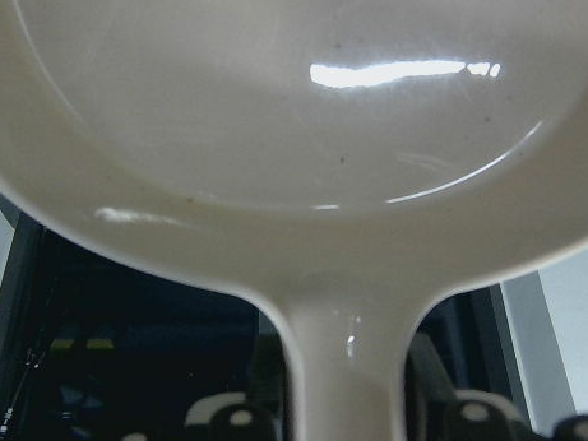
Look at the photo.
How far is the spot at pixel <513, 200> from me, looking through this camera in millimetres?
173
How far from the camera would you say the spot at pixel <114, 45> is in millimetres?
184
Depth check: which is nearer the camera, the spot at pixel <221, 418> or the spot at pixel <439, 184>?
spot at pixel <221, 418>
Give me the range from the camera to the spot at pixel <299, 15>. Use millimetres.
188
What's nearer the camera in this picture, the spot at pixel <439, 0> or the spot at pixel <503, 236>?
spot at pixel <503, 236>
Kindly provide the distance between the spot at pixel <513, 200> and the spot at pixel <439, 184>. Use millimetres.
25
